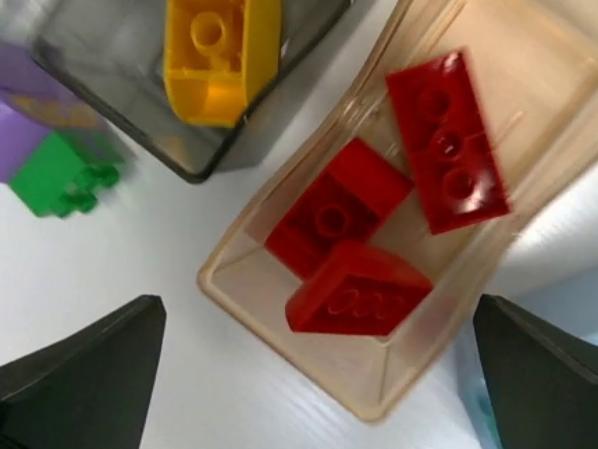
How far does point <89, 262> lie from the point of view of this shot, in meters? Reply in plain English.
Point <89, 262> is at a depth of 0.272 m.
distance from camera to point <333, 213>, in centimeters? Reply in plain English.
From where the picture was taken, point <333, 213> is about 22.0 cm away.
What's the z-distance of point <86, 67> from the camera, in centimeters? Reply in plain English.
The camera is separated from point <86, 67> by 20.7 cm.
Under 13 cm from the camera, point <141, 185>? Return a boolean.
false
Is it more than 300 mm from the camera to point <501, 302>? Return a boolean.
false
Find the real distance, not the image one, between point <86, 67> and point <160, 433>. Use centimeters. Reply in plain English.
Point <160, 433> lies at a distance from point <86, 67> of about 17.6 cm.
